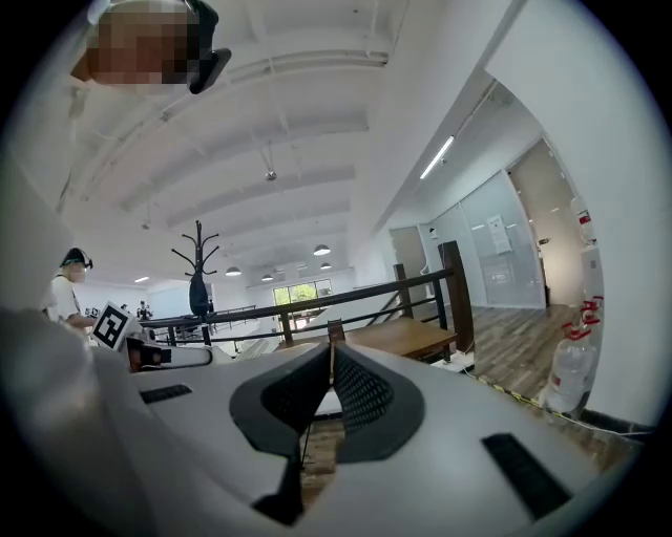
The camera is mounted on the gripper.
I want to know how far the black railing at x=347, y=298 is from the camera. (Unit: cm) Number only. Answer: 130.5
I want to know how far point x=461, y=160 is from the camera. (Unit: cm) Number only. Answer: 234.3
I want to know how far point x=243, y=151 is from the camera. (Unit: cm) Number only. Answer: 210.1
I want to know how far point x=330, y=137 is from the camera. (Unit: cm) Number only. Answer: 249.7
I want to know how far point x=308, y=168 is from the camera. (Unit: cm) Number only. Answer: 320.7
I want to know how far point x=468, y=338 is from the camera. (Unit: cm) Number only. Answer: 128.4
